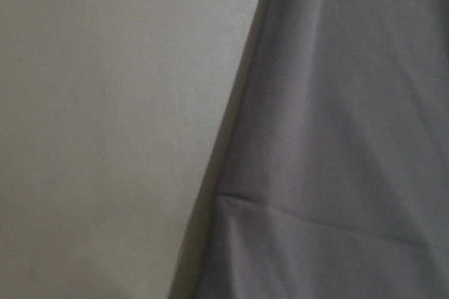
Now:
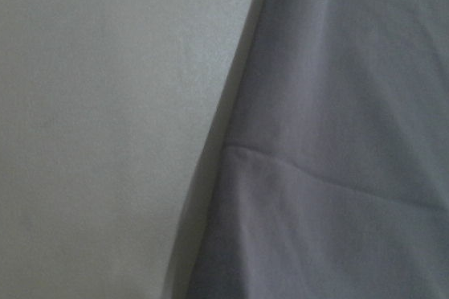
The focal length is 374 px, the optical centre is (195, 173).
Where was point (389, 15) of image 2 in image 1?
[371, 62]
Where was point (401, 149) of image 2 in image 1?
[383, 188]
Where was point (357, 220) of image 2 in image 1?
[343, 259]
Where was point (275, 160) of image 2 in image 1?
[264, 205]
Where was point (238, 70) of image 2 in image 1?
[230, 121]
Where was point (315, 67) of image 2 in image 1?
[301, 114]
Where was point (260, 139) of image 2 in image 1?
[251, 186]
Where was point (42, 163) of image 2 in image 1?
[45, 220]
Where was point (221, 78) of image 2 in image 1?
[213, 130]
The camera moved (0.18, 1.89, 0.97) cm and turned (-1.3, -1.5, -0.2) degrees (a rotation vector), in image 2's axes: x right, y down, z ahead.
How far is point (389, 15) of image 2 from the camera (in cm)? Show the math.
In image 1: (371, 62)
Lens distortion: small
Corrected for the turn = (371, 62) rotated by (1.3, 1.5, 0.2) degrees = (385, 52)
Shift in y = 52 - 15 = 37 px
Pixels from centre = 52 - 173 = -121 px
Depth = (focal length · move down - pixels from centre · move ahead) / shift = (374 · 1.89 - (-121) · 0.97) / 37 = (706.86 - (-117.37)) / 37 = 824.23 / 37 = 22.3 cm
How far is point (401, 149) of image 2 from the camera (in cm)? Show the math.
In image 1: (383, 188)
Lens distortion: small
Corrected for the turn = (383, 188) rotated by (1.3, 1.5, 0.2) degrees = (395, 180)
Shift in y = 180 - 149 = 31 px
Pixels from centre = 180 - 173 = 7 px
Depth = (focal length · move down - pixels from centre · move ahead) / shift = (374 · 1.89 - 7 · 0.97) / 31 = (706.86 - 6.79) / 31 = 700.07 / 31 = 22.6 cm
